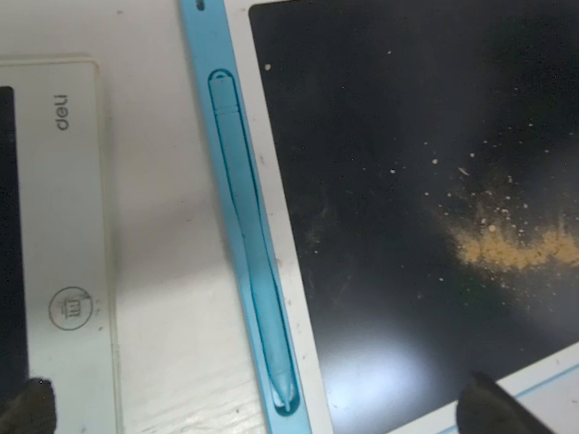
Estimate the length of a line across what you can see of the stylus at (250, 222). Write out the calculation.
True size: about 12.6 cm
Edge pixels: (219, 70), (289, 412)
Size in the image = sqrt((289 - 219)^2 + (412 - 70)^2) = 349 px
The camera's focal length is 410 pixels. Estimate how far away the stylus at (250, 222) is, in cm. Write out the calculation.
Distance = focal length * true size / size in the image = 410 * 12.6 / 349 = 14.8 cm
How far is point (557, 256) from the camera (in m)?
0.199
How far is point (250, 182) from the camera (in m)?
0.159
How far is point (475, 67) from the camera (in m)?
0.190
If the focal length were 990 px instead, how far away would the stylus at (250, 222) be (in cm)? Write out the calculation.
Distance = focal length * true size / size in the image = 990 * 12.6 / 349 = 35.7 cm
